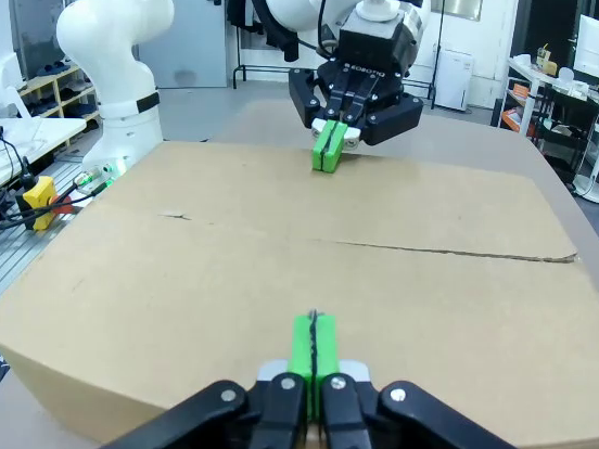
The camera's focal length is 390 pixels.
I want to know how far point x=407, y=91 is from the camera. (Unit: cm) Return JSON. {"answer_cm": 376.0}
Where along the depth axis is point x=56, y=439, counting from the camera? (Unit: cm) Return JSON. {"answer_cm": 20.2}
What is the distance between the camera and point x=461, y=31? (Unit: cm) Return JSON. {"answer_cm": 341.5}
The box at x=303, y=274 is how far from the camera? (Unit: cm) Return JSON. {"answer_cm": 20.4}
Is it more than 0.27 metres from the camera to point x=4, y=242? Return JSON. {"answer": true}
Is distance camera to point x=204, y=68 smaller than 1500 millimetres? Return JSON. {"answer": false}
